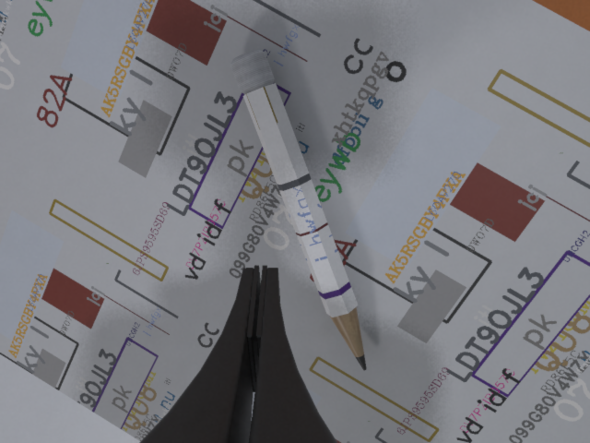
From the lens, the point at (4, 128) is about 164 mm away.
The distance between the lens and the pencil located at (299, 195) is 141 mm.
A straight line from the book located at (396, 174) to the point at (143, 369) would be 100 mm long.
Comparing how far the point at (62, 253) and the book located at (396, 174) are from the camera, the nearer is the book located at (396, 174).
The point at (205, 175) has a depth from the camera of 155 mm.
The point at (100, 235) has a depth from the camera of 167 mm.
